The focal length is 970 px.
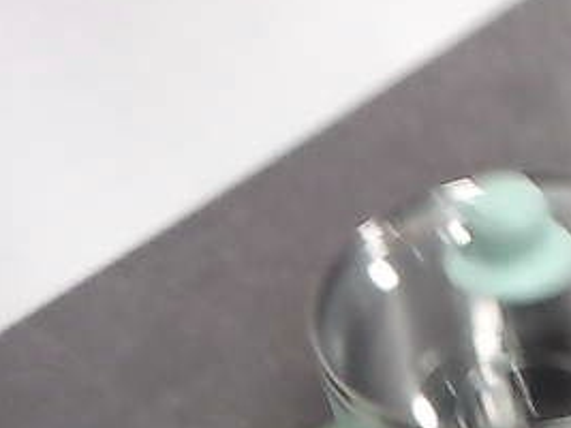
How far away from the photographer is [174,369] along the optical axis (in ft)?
1.99

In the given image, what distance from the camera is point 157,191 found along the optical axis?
0.75 m

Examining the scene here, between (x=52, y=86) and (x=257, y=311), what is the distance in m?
0.20

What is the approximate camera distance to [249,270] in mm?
681

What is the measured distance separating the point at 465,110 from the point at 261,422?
36.5 cm

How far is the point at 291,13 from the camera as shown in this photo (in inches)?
31.16

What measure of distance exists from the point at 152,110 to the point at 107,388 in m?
0.22

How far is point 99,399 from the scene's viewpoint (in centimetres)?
60.1

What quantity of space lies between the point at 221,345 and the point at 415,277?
0.24 meters

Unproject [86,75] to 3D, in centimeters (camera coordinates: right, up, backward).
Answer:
(-13.1, 9.1, -69.3)

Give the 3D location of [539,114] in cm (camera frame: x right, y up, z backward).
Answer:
(20.3, 8.1, -77.2)

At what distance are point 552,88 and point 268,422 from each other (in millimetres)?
411

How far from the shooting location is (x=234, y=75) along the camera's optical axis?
0.77 meters

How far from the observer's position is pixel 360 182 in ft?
2.44

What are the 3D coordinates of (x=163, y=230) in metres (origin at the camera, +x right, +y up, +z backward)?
(-0.091, -0.013, -0.753)

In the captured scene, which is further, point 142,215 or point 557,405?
point 142,215

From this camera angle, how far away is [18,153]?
26.61 inches

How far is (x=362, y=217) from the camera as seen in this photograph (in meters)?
0.70

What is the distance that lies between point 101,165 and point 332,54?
0.22 metres
